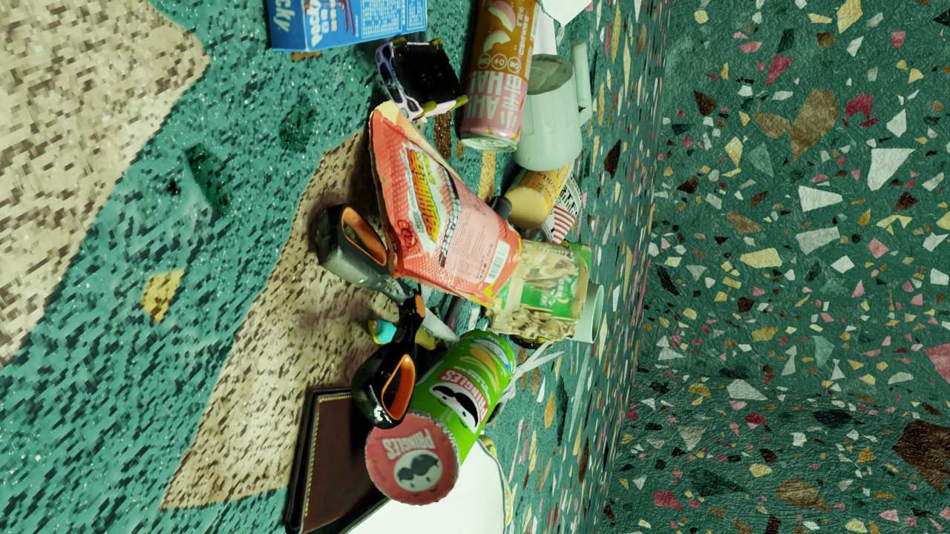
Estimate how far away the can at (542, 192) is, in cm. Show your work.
Opposite edges: (570, 163), (535, 228)
Real size parallel to the image plane ≈ 9.3 cm
Size in pixels = √((570 - 535)² + (228 - 163)²) = 74 px
Focal length ≈ 680 px
Depth = focal length × real size / size in pixels = 680 × 9.3 / 74 = 85.5 cm
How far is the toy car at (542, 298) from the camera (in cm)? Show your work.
Opposite edges: (552, 244), (533, 342)
Real size parallel to the image plane ≈ 13.3 cm
Size in pixels = √((552 - 533)² + (342 - 244)²) = 100 px
Depth = focal length × real size / size in pixels = 680 × 13.3 / 100 = 90.4 cm
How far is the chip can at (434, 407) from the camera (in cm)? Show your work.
Opposite edges: (480, 330), (391, 498)
Real size parallel to the image plane ≈ 16.5 cm
Size in pixels = √((480 - 391)² + (498 - 330)²) = 190 px
Depth = focal length × real size / size in pixels = 680 × 16.5 / 190 = 59.1 cm
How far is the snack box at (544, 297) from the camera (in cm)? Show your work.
Opposite edges: (487, 307), (583, 307)
Real size parallel to the image plane ≈ 11.6 cm
Size in pixels = 583 - 487 = 96 px
Depth = focal length × real size / size in pixels = 680 × 11.6 / 96 = 82.2 cm
